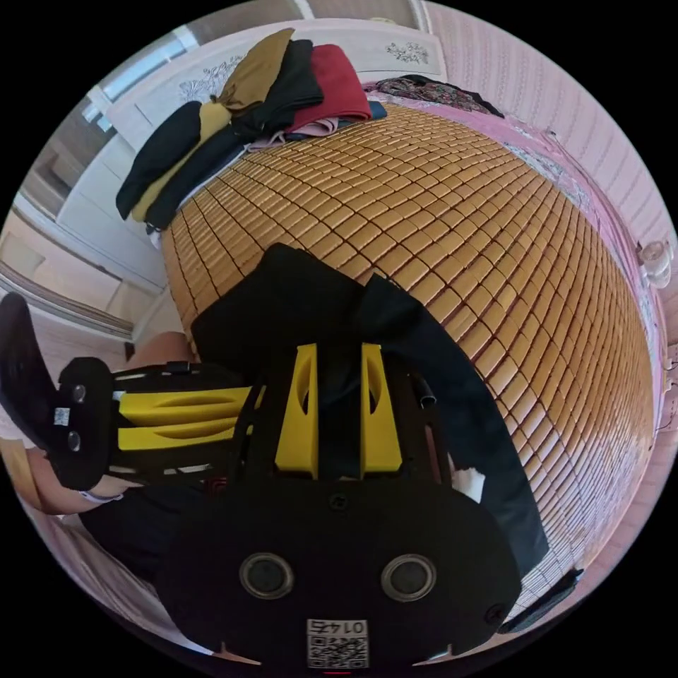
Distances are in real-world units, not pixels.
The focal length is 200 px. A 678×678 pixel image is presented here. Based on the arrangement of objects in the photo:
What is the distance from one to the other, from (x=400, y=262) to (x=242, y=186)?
0.36 m

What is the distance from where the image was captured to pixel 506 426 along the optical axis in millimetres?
148

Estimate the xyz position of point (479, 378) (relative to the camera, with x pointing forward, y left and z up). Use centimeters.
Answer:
(16.1, -13.2, -3.2)

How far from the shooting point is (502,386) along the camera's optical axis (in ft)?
0.53

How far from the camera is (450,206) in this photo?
22.0cm

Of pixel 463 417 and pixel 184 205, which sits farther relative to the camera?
pixel 184 205

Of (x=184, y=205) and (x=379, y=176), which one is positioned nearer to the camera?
(x=379, y=176)

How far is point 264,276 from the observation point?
8.56 inches

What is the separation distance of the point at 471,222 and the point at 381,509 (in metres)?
0.32

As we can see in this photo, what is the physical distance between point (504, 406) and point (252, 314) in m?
0.29

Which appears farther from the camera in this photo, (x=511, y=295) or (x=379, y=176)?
(x=379, y=176)

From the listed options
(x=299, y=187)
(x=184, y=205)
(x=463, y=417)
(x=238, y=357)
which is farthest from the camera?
(x=184, y=205)

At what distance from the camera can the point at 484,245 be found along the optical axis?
0.20 metres

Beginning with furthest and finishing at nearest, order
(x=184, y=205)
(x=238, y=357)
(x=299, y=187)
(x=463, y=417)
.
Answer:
1. (x=184, y=205)
2. (x=299, y=187)
3. (x=238, y=357)
4. (x=463, y=417)

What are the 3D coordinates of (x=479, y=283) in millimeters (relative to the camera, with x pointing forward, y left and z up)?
(189, -158, 70)

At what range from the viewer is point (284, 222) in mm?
243

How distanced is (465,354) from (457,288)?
7.3cm

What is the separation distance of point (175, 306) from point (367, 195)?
0.34m

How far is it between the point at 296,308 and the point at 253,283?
2.77 inches

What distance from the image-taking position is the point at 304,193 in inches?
10.01

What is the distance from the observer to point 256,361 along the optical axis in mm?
198

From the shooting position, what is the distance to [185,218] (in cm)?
30.8

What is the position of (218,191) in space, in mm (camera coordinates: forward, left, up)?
(308, 267, 335)
